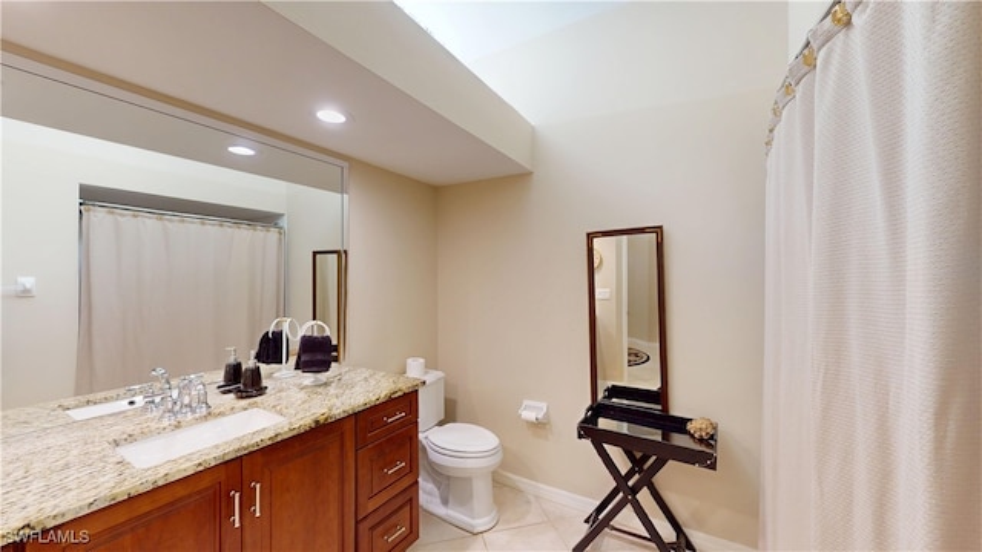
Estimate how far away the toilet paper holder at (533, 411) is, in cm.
250.0
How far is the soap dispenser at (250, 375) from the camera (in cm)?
169.8
